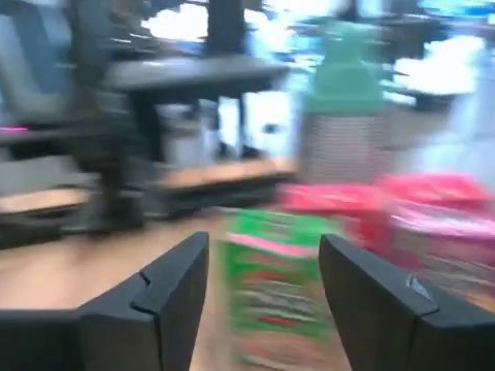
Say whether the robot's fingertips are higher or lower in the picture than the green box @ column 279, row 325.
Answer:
higher
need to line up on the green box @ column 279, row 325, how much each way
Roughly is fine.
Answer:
2 cm to the right / 11 cm down
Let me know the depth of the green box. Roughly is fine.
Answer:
23 cm
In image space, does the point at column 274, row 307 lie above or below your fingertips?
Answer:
below
